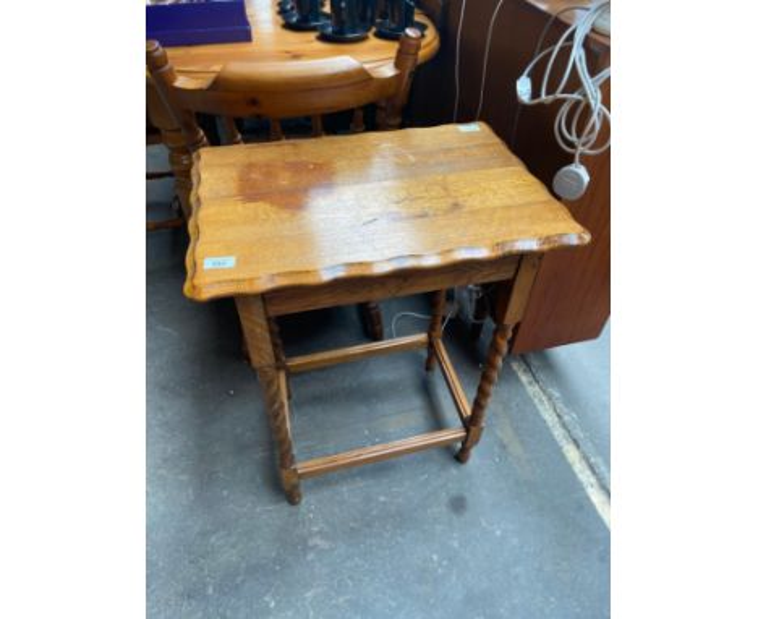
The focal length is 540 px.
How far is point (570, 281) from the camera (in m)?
1.41
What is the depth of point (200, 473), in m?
1.41
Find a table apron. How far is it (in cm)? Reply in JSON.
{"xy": [387, 286], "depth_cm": 89.8}
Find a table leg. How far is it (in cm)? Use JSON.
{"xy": [499, 344], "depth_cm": 111.3}
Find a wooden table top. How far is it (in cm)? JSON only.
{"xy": [363, 208], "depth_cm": 90.8}
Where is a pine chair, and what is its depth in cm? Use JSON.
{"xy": [276, 106], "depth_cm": 99.4}
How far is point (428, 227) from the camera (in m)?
0.88
